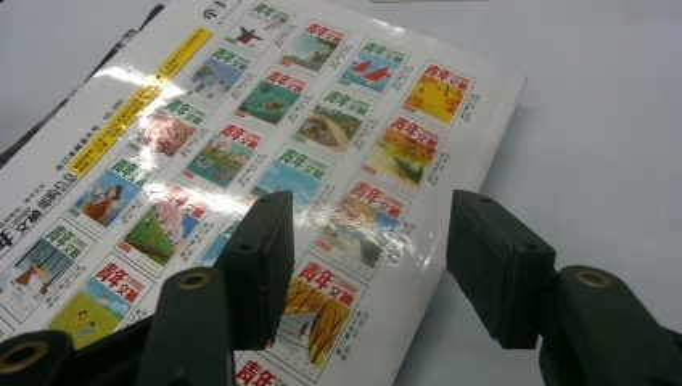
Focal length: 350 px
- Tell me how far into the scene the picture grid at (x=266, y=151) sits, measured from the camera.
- It's roughly 152 mm from the lens.
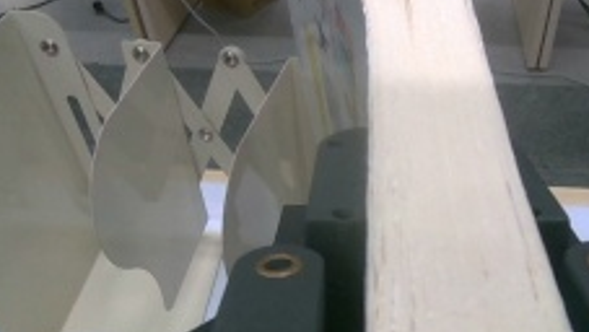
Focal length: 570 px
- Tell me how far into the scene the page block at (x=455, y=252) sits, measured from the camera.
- It's roughly 69 mm from the lens.
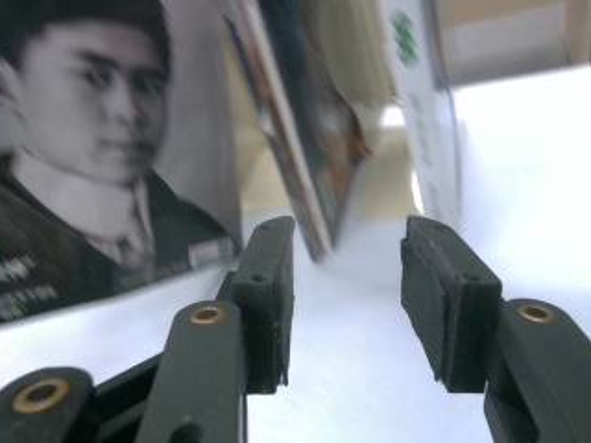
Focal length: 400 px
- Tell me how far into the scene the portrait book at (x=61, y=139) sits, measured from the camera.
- It's roughly 231 mm from the lens.
